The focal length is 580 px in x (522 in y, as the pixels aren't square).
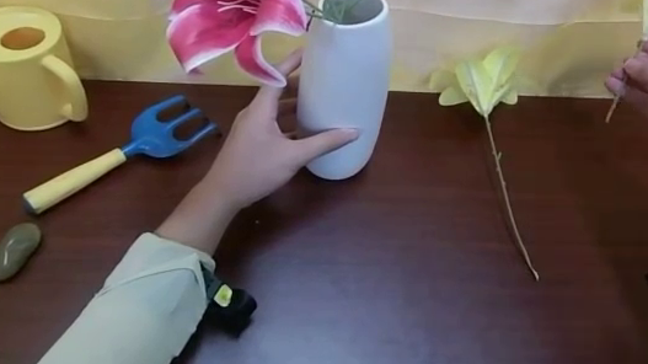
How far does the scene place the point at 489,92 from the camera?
64.6 centimetres

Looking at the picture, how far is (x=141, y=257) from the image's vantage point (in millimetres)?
455

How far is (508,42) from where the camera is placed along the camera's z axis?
0.64 meters

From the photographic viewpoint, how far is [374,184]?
644 mm

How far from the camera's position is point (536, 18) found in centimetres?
61.8

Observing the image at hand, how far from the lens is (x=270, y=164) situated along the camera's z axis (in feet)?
1.61

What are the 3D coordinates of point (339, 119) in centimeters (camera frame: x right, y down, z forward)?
(1.4, -6.3, 52.9)

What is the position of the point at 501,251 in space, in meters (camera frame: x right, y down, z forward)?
(0.176, 0.076, 0.593)

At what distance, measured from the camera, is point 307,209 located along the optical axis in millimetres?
612

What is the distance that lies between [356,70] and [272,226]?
0.671 ft

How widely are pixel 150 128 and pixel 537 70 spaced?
459mm

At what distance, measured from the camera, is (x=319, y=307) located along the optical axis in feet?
1.79

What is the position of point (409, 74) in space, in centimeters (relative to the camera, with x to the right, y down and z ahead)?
(10.3, -14.2, 68.6)

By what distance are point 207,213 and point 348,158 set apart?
0.561 feet

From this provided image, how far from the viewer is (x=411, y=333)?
1.751 ft

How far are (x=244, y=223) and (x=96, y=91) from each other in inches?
11.17

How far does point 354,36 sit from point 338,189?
22.9 cm
